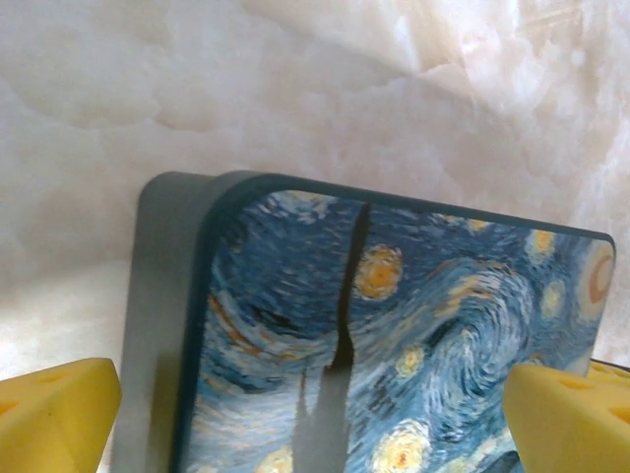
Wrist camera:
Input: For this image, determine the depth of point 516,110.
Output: I'd say 22.8 cm.
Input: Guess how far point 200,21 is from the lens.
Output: Its depth is about 12.5 cm.
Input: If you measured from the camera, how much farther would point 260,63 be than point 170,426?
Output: I'd say 7.1 cm.
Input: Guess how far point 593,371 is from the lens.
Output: It's 18.5 cm away.
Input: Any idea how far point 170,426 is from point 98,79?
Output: ~9.9 cm
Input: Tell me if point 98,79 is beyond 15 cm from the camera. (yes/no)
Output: No.
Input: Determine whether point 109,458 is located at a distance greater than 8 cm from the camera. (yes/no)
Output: Yes.
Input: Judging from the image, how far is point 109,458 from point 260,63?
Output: Straight line: 15.0 cm.
